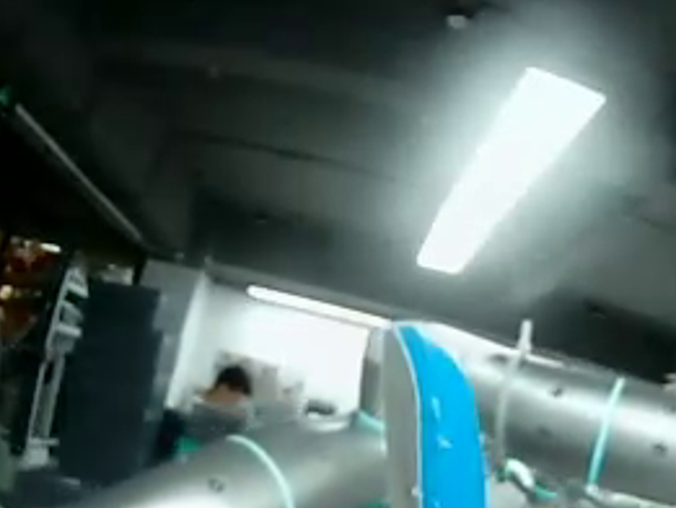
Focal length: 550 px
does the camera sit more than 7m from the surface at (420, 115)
No.
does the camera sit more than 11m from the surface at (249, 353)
No.
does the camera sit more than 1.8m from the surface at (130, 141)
Yes.
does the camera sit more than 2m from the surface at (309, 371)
Yes.
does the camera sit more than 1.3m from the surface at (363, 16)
Yes.
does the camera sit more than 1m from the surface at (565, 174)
Yes.
